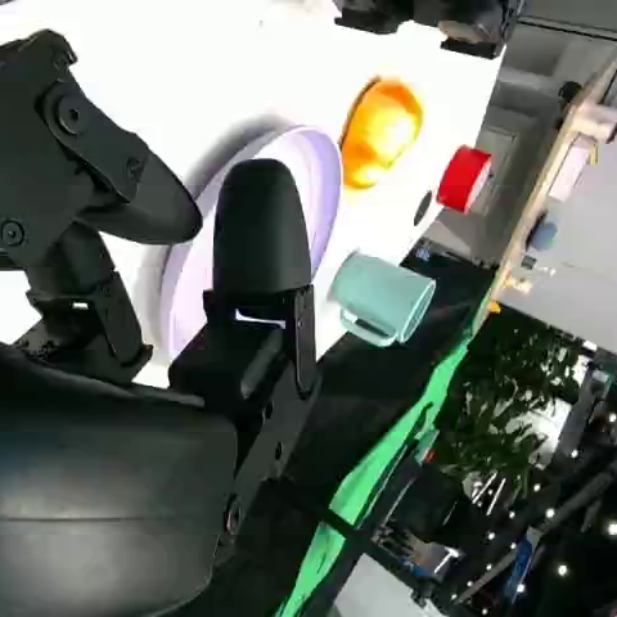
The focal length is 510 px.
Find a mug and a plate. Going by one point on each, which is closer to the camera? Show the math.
Mug: at (384, 300), depth: about 54.7 cm
Plate: at (315, 180), depth: about 39.3 cm
Compare the depths: 39.3 < 54.7
Answer: plate
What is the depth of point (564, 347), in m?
3.84
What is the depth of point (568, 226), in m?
2.12
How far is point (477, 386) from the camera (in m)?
3.90
